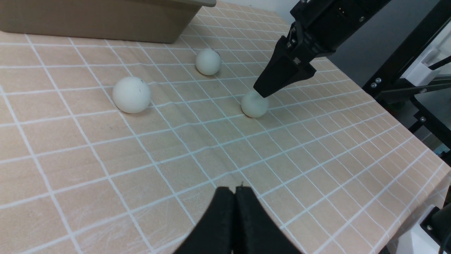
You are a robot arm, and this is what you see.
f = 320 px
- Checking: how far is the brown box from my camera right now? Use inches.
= 17.5
